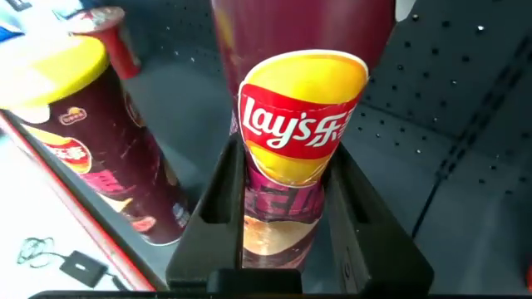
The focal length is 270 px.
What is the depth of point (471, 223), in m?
0.297
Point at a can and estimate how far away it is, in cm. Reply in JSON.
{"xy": [67, 99], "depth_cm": 15.9}
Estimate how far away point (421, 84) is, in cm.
27.4
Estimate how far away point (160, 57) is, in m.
0.594
